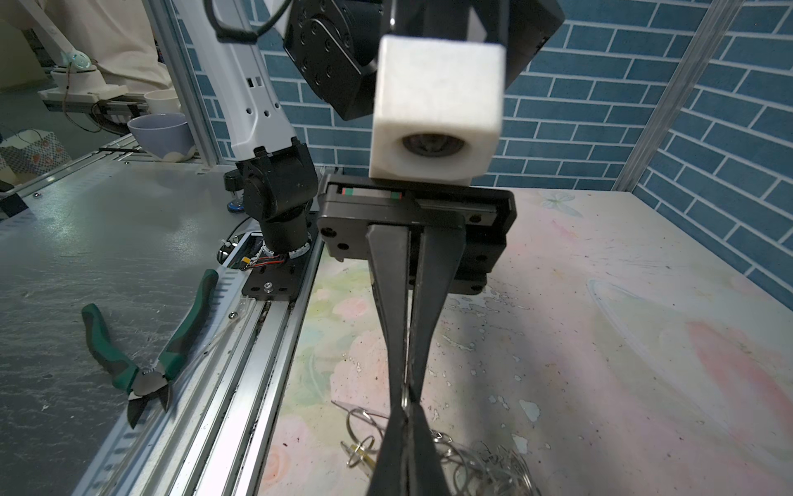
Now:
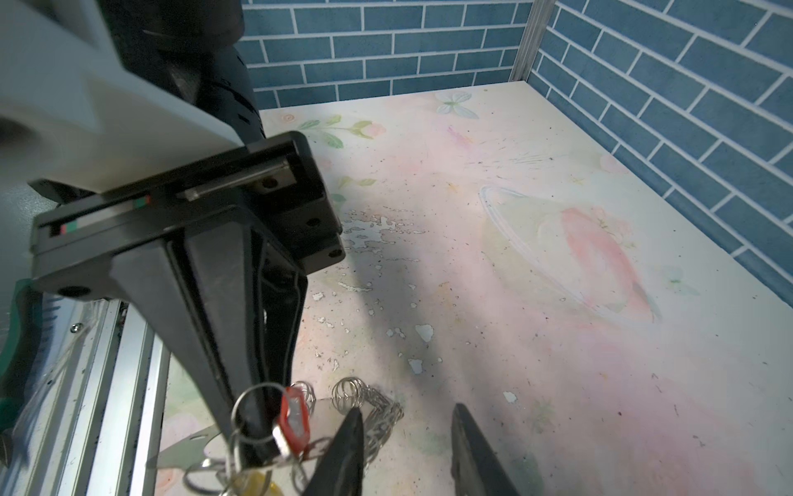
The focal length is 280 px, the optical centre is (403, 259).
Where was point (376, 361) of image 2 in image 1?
[477, 425]
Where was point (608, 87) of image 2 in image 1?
[736, 209]
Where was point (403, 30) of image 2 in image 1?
[517, 138]
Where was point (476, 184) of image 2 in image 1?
[583, 276]
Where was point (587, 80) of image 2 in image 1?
[708, 199]
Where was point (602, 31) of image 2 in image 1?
[727, 157]
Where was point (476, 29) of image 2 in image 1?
[584, 144]
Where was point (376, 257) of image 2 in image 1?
[480, 321]
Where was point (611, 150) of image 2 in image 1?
[743, 272]
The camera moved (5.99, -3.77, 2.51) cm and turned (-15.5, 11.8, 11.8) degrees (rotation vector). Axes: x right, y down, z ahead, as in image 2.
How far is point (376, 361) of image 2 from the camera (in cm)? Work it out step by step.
In image 1: (477, 425)
Lens distortion: small, but non-square pixels can throw off triangulation
Depth: about 28.2 cm
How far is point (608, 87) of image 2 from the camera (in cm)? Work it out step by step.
In image 1: (736, 209)
Lens distortion: small, but non-square pixels can throw off triangulation
Depth: about 54.0 cm
